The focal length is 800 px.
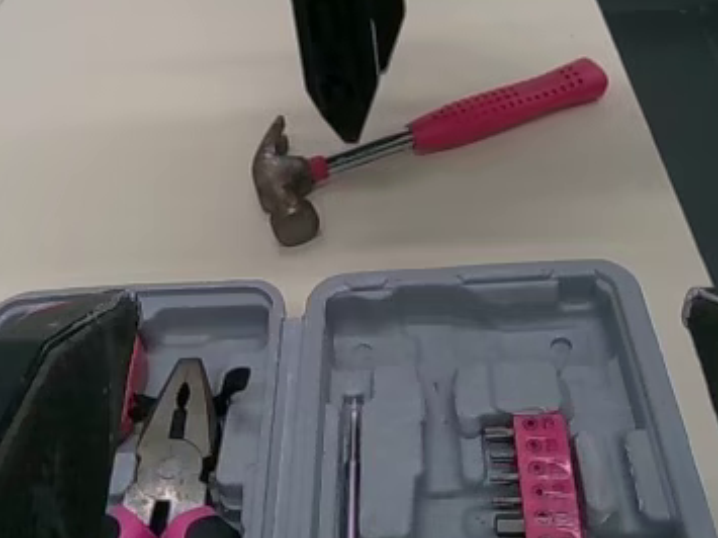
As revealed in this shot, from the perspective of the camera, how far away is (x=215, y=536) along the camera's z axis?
0.235 m

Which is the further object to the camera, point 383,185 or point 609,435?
point 383,185

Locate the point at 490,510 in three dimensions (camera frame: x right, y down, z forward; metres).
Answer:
(0.040, 0.073, 0.245)

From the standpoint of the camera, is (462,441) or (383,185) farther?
(383,185)

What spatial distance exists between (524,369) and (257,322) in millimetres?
101

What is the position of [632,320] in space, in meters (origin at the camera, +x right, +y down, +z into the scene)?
(0.091, 0.017, 0.268)

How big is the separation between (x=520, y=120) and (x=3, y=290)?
248mm

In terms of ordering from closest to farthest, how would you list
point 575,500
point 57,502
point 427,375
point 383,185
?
point 57,502 → point 575,500 → point 427,375 → point 383,185

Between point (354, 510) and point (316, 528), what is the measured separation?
1.3 centimetres

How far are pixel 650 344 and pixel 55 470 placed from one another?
225 millimetres

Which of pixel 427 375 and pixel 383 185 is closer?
pixel 427 375

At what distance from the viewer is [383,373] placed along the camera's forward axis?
0.278 m

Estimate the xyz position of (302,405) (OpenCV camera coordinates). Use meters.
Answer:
(-0.019, 0.046, 0.268)

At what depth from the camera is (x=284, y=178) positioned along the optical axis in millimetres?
350

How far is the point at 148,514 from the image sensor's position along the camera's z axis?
244mm

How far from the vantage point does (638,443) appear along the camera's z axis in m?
0.244

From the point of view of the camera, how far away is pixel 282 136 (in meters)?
0.381

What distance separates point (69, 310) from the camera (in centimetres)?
8.6

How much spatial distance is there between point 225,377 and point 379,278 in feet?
0.220

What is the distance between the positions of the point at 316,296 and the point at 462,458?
0.263 feet

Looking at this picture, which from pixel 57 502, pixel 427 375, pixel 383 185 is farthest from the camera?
pixel 383 185

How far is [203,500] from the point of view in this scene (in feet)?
0.806

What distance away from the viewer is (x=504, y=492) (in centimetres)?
24.7
